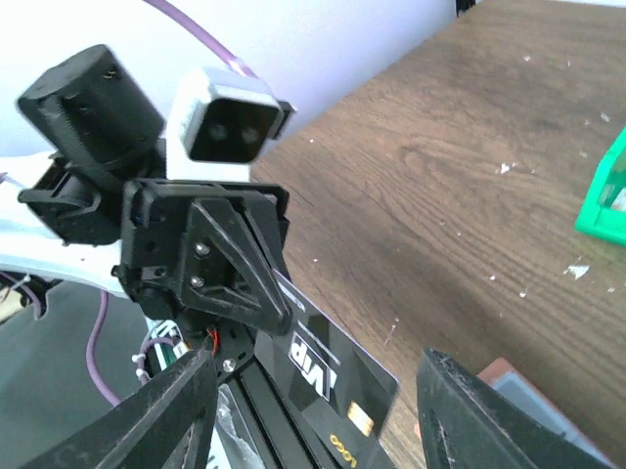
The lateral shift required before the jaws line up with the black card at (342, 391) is 0.011 m right.
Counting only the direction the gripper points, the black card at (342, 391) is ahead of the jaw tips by 0.041 m.
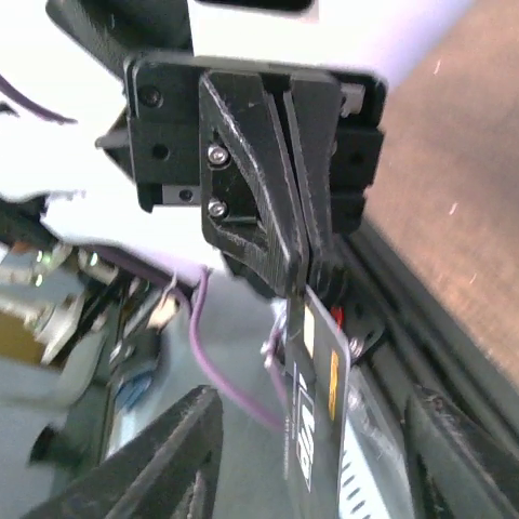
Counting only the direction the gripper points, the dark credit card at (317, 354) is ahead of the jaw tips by 0.015 m.
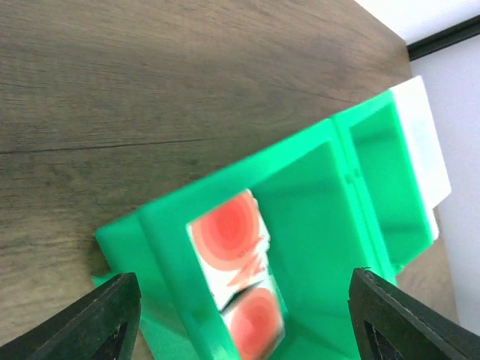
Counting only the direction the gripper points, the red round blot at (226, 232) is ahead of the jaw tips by 0.073 m.
